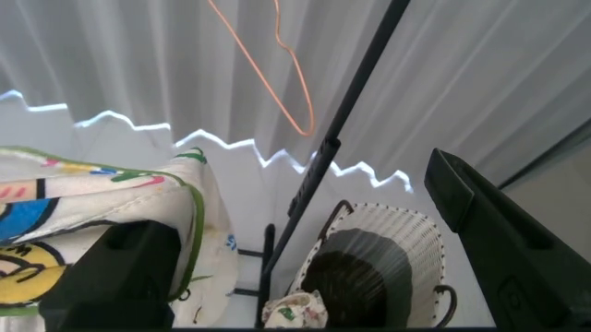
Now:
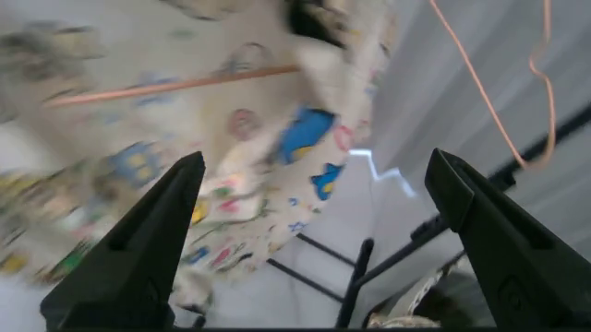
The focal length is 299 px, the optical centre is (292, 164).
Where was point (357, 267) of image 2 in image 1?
[264, 256]
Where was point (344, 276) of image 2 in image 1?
[256, 269]
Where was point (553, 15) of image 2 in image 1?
out of view
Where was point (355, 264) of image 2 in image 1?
[262, 253]
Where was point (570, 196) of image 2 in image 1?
[423, 132]
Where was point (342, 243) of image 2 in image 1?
[244, 238]
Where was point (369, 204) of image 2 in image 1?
[263, 190]
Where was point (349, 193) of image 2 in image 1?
[240, 186]
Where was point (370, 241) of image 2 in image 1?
[271, 226]
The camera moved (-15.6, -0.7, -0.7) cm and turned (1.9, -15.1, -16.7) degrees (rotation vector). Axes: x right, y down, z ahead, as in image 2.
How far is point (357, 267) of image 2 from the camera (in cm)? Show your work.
In image 1: (264, 256)
Lens distortion: small
With the camera's turn undone = (264, 256) rotated by (-1.9, 15.1, 16.7) degrees = (315, 266)
Parallax in x = 315 - 357 = -42 px
Pixels from centre = 315 - 292 = 23 px
Depth = (focal length × move right - pixels from centre × move ahead) / parallax = (299 × (-15.6) - 23 × (-0.7)) / (-42) = (-4664.4 - (-16.1)) / (-42) = -4648.3 / (-42) = 110.7 cm
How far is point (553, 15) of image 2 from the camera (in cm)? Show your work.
In image 1: out of view, so can't triangulate
Estimated depth ≈ 75.2 cm
